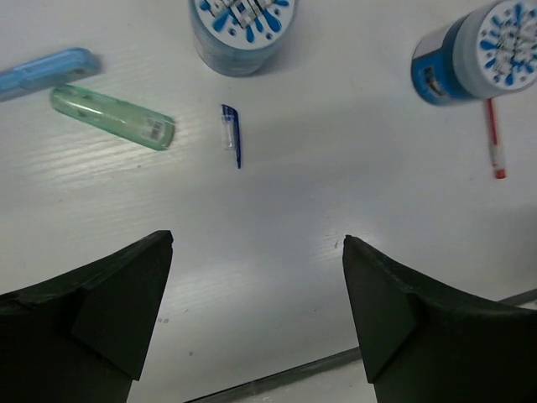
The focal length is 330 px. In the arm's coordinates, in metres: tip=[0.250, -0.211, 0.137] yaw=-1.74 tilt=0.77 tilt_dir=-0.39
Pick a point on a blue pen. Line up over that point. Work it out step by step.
Blue pen: pixel (75, 63)
Where the gripper would land: (230, 204)
Gap right in the image ≈ -0.103 m
Gap up in the image ≈ 0.099 m
Image right, in the arm's axes = (cos(yaw), sin(yaw)) = (cos(-1.74), sin(-1.74)) = (-0.168, -0.986)
Image up, in the arm's axes = (-sin(yaw), cos(yaw)) = (0.986, -0.168)
Move = gap right × image right + gap up × image up = -0.103 × (-0.168, -0.986) + 0.099 × (0.986, -0.168) = (0.115, 0.085) m
Goal = tip + move = (0.250, -0.211) + (0.115, 0.085) = (0.365, -0.126) m
Length of the move = √(0.115² + 0.085²) = 0.143 m
Lined up before moving (within 0.02 m)? 0.143 ≥ 0.02, so no
